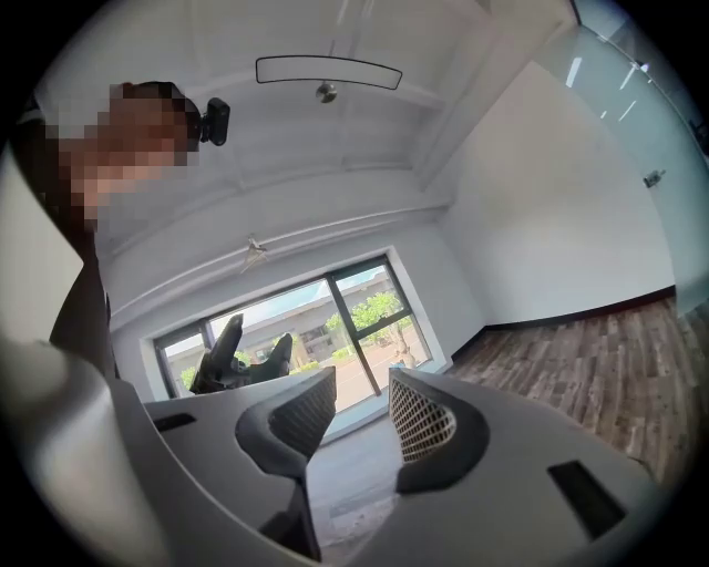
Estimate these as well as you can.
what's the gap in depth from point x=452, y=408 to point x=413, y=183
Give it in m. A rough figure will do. 2.2
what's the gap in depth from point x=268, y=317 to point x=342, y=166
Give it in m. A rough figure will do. 0.3
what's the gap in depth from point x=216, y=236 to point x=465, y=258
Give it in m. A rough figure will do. 0.7
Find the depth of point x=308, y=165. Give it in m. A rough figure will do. 1.8
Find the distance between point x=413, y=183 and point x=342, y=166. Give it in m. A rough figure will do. 1.1
